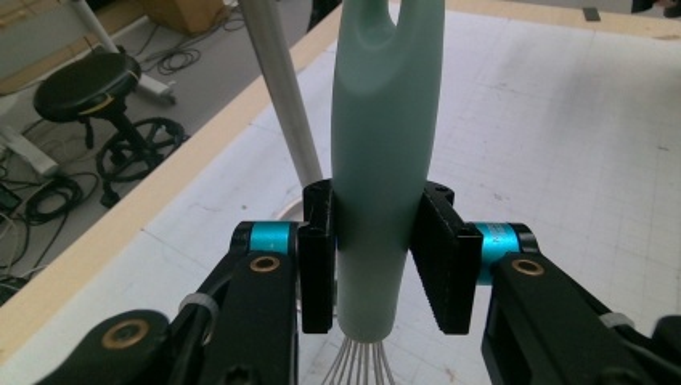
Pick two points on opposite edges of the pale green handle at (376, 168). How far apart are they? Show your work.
Physical size ≈ 2.4 cm
Edge pixels: (333, 164), (425, 173)
Size in pixels = √((425 - 333)² + (173 - 164)²) = 92 px
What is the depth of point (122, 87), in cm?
103.1
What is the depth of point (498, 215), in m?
0.356
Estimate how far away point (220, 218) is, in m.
0.398
